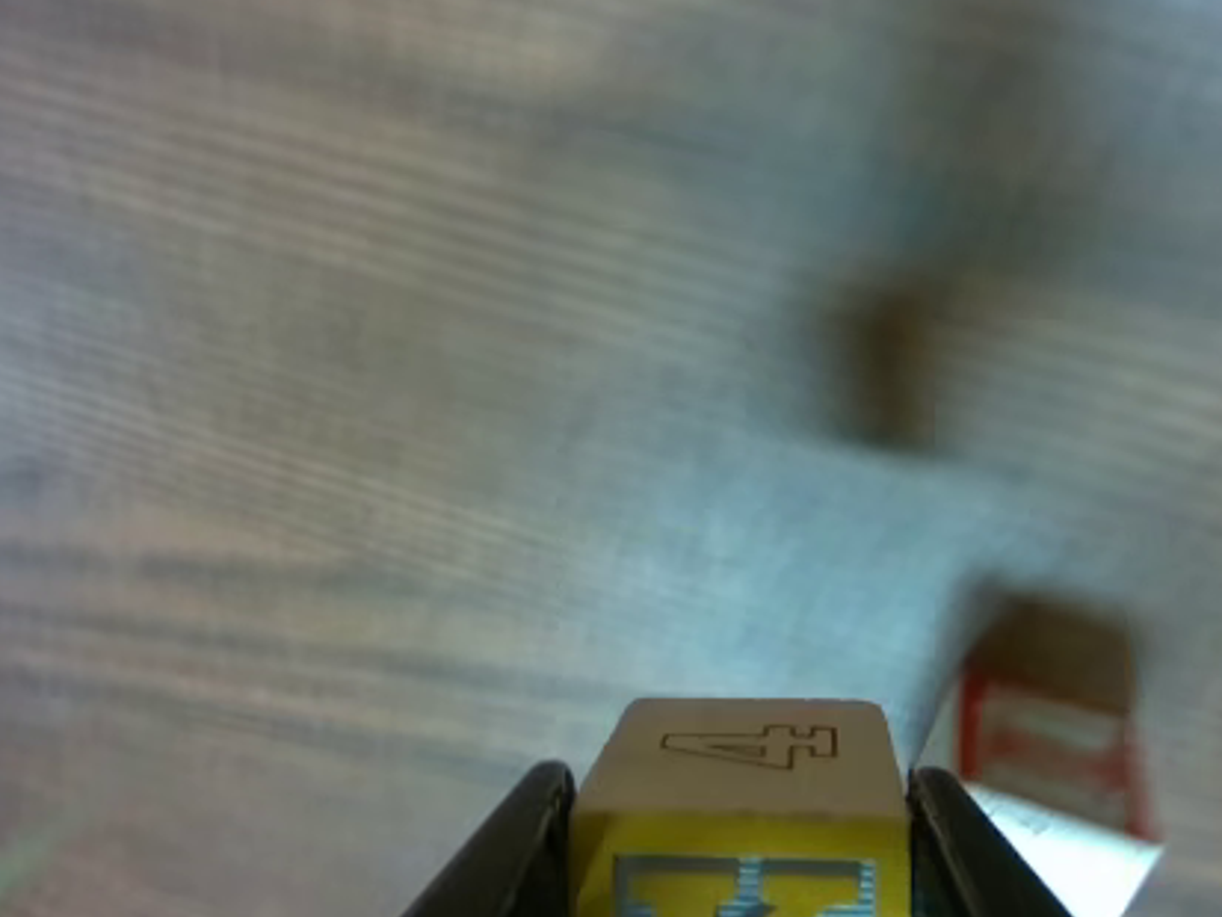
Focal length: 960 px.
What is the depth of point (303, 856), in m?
0.221
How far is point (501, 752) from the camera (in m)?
0.192
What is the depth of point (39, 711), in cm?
22.2
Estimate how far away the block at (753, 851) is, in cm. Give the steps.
Physical size ≈ 2.8 cm
Edge pixels: (572, 851), (906, 851)
Size in pixels = 906 - 572 = 334 px
Depth = focal length × physical size / size in pixels = 960 × 2.8 / 334 = 8.0 cm
